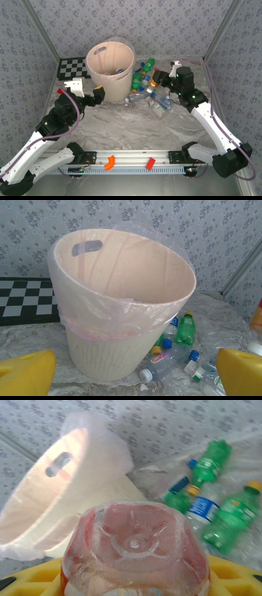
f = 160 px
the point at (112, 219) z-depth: 0.55 metres
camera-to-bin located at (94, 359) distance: 0.33 metres
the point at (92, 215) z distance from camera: 0.53 metres
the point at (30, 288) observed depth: 0.53 metres
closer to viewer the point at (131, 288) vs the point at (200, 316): the point at (131, 288)
